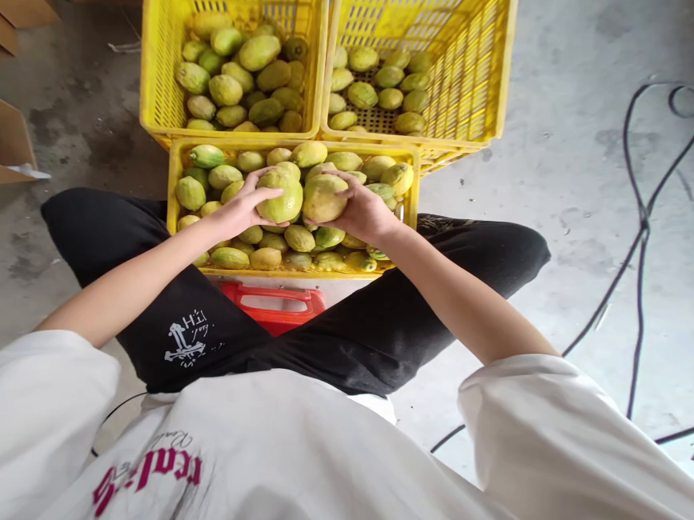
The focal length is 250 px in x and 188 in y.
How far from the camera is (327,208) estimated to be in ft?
1.11

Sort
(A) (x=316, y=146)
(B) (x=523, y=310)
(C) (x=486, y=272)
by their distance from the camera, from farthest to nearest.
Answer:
1. (B) (x=523, y=310)
2. (A) (x=316, y=146)
3. (C) (x=486, y=272)

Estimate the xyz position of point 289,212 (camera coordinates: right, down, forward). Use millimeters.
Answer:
(-77, -85, 328)

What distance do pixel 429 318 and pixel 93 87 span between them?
1.11 m

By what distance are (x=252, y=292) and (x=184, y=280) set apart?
1.103 feet

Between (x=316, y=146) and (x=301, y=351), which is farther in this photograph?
(x=316, y=146)

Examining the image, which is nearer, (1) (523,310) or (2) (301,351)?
(2) (301,351)

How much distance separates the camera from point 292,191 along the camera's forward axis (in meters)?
0.31

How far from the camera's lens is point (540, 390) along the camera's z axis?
24.3 centimetres

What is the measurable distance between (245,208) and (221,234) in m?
0.05

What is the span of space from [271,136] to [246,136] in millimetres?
47

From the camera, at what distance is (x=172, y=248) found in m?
0.24

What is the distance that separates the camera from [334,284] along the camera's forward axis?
779 mm

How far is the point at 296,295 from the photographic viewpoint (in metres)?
0.65

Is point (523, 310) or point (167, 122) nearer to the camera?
point (167, 122)

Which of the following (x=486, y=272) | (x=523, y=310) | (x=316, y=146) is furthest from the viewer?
(x=523, y=310)

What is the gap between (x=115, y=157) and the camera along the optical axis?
1.857 feet

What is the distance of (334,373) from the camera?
33.0 centimetres

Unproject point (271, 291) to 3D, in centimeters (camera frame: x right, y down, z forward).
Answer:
(-19.6, 11.2, 62.8)

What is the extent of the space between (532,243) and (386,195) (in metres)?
0.24

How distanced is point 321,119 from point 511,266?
45.0 cm

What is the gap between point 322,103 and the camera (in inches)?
19.10

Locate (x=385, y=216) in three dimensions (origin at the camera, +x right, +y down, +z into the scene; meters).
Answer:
(0.041, -0.069, 0.322)
